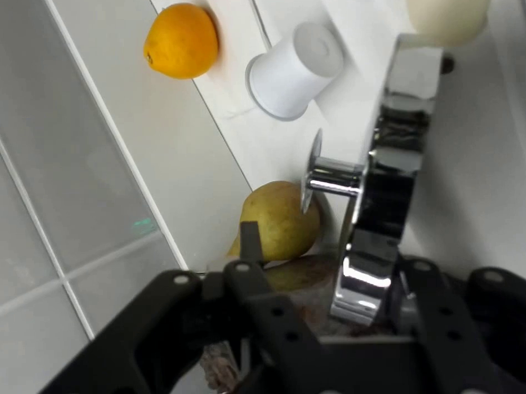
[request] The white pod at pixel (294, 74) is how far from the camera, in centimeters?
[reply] Roughly 24.0 centimeters from the viewpoint.
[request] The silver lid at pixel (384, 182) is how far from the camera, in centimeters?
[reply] Roughly 12.7 centimeters from the viewpoint.
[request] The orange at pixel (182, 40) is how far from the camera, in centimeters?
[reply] Roughly 34.0 centimeters from the viewpoint.
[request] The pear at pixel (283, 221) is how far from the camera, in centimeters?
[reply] Roughly 31.9 centimeters from the viewpoint.
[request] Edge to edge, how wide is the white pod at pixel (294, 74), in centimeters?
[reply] I'd say 4.1 centimeters.
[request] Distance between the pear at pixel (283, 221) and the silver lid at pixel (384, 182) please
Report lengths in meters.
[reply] My estimate is 0.193 meters.
